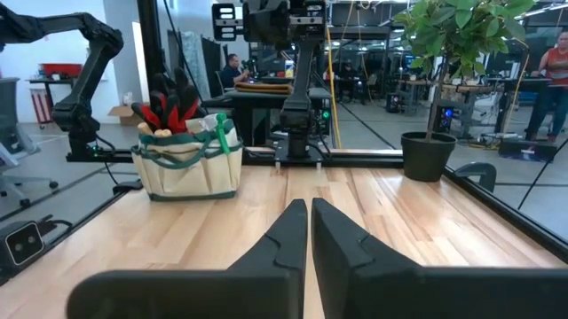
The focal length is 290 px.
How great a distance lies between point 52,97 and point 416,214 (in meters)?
6.42

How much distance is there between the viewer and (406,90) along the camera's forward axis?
21.103ft

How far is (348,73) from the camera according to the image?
20.418 feet

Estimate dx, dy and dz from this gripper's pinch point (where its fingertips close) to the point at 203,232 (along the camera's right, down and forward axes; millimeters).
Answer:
(-134, 95, 348)

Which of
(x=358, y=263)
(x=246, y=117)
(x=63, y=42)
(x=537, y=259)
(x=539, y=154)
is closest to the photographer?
(x=358, y=263)

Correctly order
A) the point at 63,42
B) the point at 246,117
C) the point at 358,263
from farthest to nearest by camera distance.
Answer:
the point at 63,42 > the point at 246,117 > the point at 358,263

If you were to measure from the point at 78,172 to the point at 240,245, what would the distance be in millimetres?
3379

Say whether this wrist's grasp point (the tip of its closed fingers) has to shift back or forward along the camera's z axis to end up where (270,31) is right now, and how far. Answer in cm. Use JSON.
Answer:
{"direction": "forward", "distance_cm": 31.1}

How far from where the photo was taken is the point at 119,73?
5.26m

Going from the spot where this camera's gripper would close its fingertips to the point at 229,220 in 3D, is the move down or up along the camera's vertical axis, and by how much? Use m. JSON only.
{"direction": "down", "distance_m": 0.082}

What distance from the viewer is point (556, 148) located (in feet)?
11.60

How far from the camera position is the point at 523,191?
271.9 cm

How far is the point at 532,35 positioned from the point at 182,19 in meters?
5.65

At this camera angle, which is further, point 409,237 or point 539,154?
point 539,154

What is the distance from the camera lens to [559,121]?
12.790 feet

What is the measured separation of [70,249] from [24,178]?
2941 millimetres

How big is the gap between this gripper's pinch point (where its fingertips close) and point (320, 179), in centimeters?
57.6

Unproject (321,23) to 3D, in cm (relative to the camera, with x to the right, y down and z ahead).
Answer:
(6.3, -21.5, 44.4)

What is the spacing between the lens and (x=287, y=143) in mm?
876

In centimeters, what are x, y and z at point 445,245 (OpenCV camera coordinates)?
(24.6, 12.5, 42.6)

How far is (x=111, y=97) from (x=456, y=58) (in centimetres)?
598.1

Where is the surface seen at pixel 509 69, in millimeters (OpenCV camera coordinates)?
(3256, -1313, 4056)

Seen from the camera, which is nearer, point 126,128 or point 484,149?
point 484,149

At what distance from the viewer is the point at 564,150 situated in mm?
3856

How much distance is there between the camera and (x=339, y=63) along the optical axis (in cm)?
617.8

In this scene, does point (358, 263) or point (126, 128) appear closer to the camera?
point (358, 263)

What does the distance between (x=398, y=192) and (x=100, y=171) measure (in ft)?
10.94
